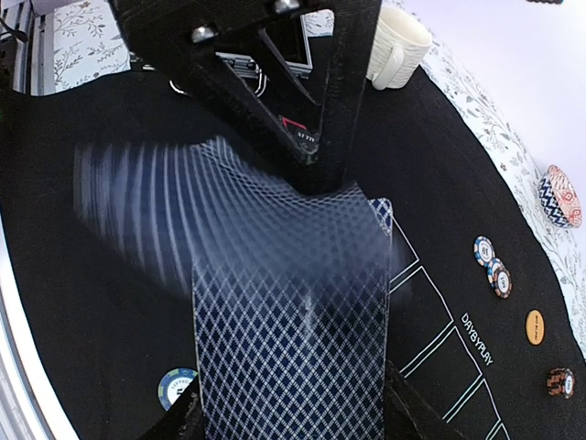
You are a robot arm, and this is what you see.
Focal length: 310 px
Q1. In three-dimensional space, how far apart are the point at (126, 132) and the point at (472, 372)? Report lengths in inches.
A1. about 16.9 inches

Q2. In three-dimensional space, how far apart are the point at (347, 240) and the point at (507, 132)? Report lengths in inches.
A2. about 23.0 inches

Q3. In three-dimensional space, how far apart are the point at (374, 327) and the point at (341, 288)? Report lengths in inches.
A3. about 0.6 inches

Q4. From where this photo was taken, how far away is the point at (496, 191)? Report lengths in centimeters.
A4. about 39.4 centimeters

